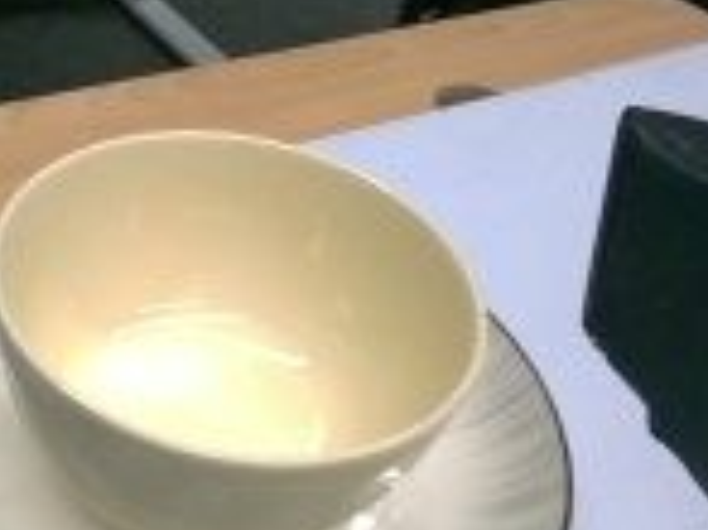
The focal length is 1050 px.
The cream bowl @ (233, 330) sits 32 cm from the camera.
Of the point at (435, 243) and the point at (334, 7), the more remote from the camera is the point at (334, 7).
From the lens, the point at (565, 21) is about 66 cm away.
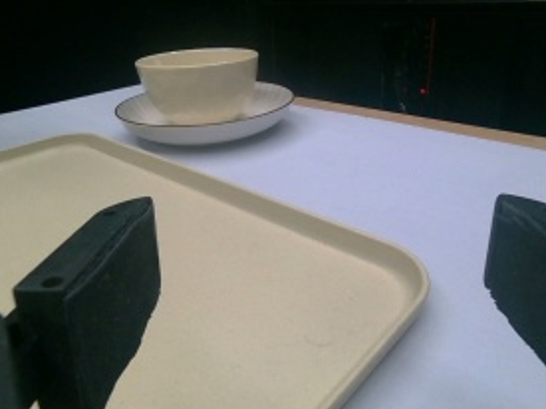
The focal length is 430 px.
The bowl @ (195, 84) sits 38 cm from the camera.
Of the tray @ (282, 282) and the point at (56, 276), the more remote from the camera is the tray @ (282, 282).
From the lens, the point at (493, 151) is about 35 cm away.
